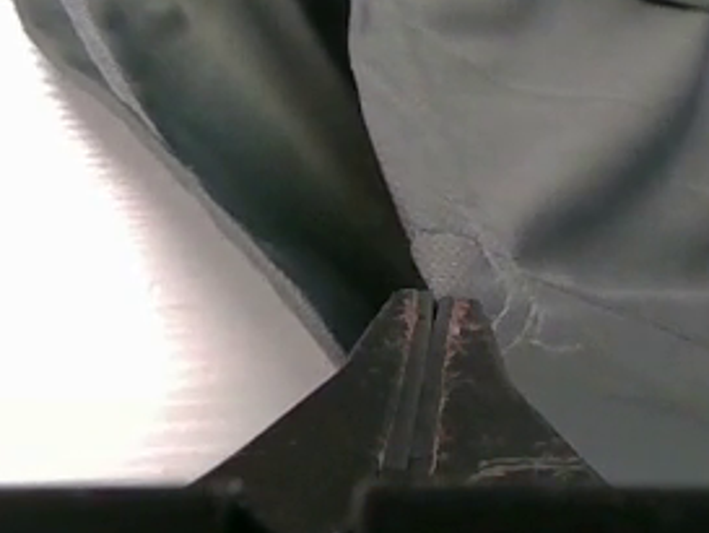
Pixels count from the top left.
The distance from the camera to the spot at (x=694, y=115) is 32.9 cm.
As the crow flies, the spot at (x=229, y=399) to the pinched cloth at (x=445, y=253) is 7.5 cm.
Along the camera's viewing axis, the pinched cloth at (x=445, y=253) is 29.6 cm out.
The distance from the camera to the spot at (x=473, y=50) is 31.6 cm.
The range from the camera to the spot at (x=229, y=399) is 30.3 cm.
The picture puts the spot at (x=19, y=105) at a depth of 29.2 cm.
